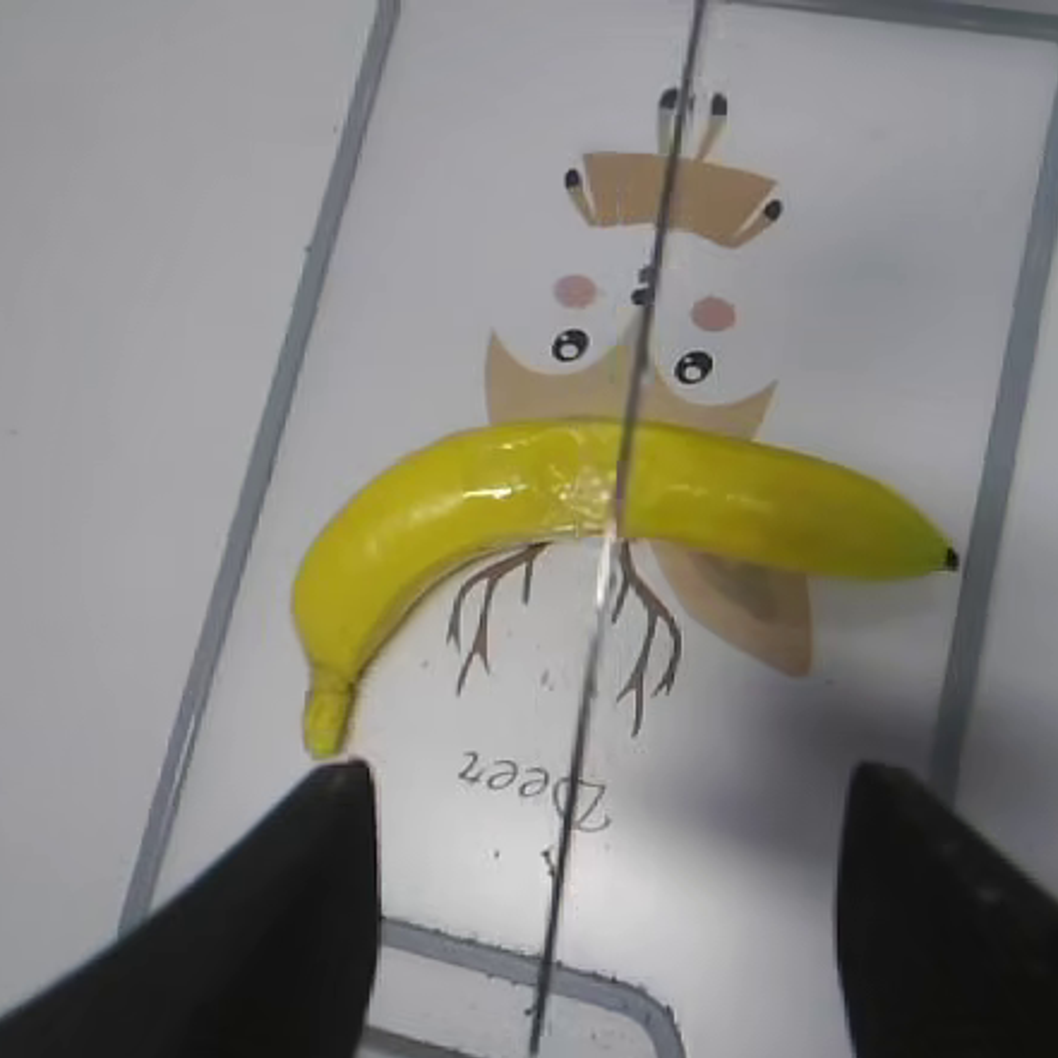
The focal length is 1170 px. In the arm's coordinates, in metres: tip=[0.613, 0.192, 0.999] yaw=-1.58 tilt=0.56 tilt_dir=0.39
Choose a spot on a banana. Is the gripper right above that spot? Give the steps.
Banana: pixel (771, 502)
Where the gripper would land: (776, 781)
Offset right in the image ≈ 0.002 m
Offset up in the image ≈ 0.071 m
Image right, in the arm's axes = (cos(yaw), sin(yaw)) = (cos(-1.58), sin(-1.58)) = (-0.009, -1.000)
Image up, in the arm's axes = (-sin(yaw), cos(yaw)) = (1.000, -0.009)
Move = offset right × image right + offset up × image up = 0.002 × (-0.009, -1.000) + 0.071 × (1.000, -0.009) = (0.071, -0.003) m
Target = tip + move = (0.613, 0.192) + (0.071, -0.003) = (0.684, 0.189) m
Length of the move = √(0.071² + (-0.003)²) = 0.071 m
Lined up (within 0.02 m)? 0.071 ≥ 0.02, so no
